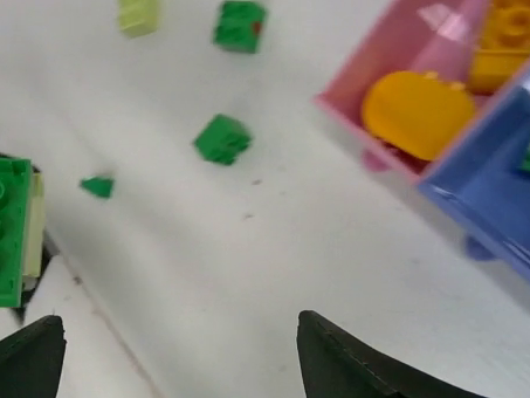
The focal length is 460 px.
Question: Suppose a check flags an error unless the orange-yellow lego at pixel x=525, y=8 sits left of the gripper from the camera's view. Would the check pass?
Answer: no

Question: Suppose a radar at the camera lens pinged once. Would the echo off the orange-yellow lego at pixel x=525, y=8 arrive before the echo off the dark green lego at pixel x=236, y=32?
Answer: yes

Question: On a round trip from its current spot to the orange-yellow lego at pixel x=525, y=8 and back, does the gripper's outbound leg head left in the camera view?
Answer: no

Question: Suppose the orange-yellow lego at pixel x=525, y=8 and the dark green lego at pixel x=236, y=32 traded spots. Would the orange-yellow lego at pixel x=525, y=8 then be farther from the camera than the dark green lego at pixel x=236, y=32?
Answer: yes

